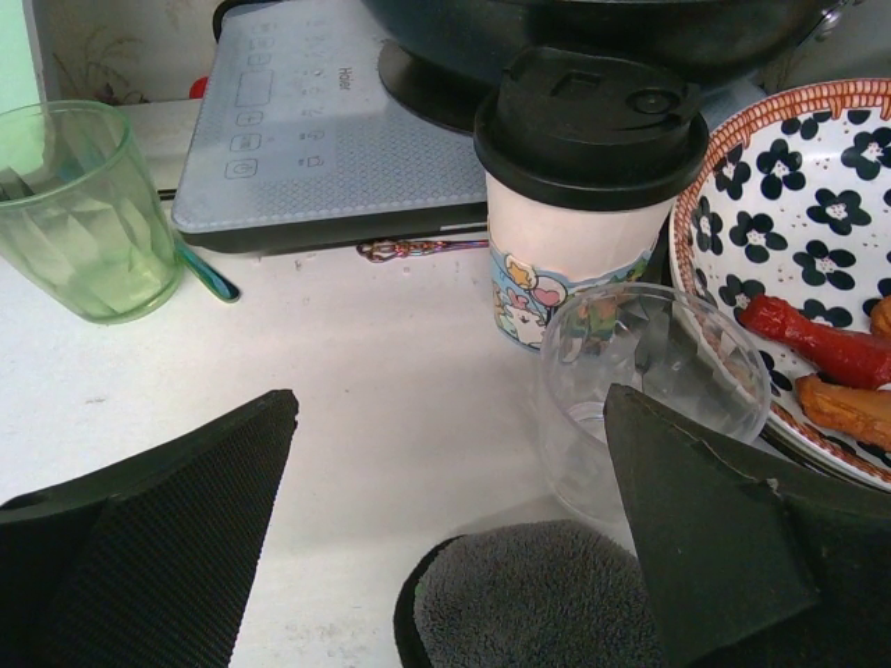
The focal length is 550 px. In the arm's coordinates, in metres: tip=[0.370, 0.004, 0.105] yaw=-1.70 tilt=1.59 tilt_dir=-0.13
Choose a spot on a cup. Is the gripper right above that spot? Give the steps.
Cup: pixel (85, 230)
Going straight down, the gripper lands at: (446, 536)
Gap right in the picture ≈ -0.160 m
Gap up in the picture ≈ 0.112 m
Picture right, in the arm's axes = (cos(yaw), sin(yaw)) = (cos(-1.70), sin(-1.70)) = (-0.129, -0.992)
Picture up, in the arm's axes = (-sin(yaw), cos(yaw)) = (0.992, -0.129)
Move = gap right * picture right + gap up * picture up = -0.160 * (-0.129, -0.992) + 0.112 * (0.992, -0.129) = (0.132, 0.144) m
New position = tip + move = (0.370, 0.004) + (0.132, 0.144) = (0.502, 0.148) m
Distance to move = sqrt(0.132^2 + 0.144^2) = 0.195 m
Lined up (within 0.02 m)? 0.195 >= 0.02, so no
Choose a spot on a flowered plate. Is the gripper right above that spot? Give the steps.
Flowered plate: pixel (784, 216)
Going straight down, the gripper lands at: (446, 536)
Gap right in the picture ≈ 0.171 m
Gap up in the picture ≈ 0.141 m
Picture right, in the arm's axes = (cos(yaw), sin(yaw)) = (cos(-1.70), sin(-1.70)) = (-0.129, -0.992)
Picture up, in the arm's axes = (-sin(yaw), cos(yaw)) = (0.992, -0.129)
Move = gap right * picture right + gap up * picture up = 0.171 * (-0.129, -0.992) + 0.141 * (0.992, -0.129) = (0.118, -0.188) m
New position = tip + move = (0.370, 0.004) + (0.118, -0.188) = (0.488, -0.184) m
Distance to move = sqrt(0.118^2 + (-0.188)^2) = 0.222 m
Lined up (within 0.02 m)? 0.222 >= 0.02, so no
